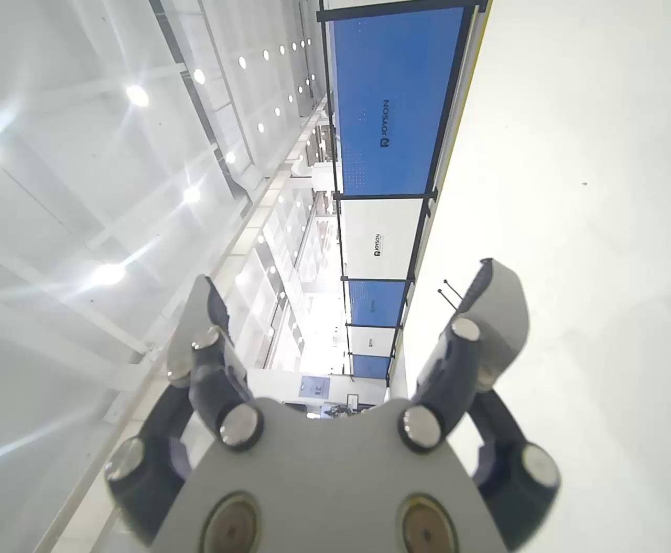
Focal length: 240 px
In the comparison between the spot at pixel (509, 145) and the spot at pixel (93, 468), the closer to the camera is the spot at pixel (509, 145).
The z-distance from the camera to the spot at pixel (312, 276) is 5.9 m.
The camera sees the spot at pixel (297, 387) at a depth of 4.5 m.
The extra depth of the spot at pixel (86, 167) over the spot at pixel (434, 493) is 2.3 m.
The distance of the spot at pixel (312, 276) from the spot at pixel (442, 113) is about 5.0 m.
In camera coordinates, the spot at pixel (442, 113) has a depth of 1.4 m.
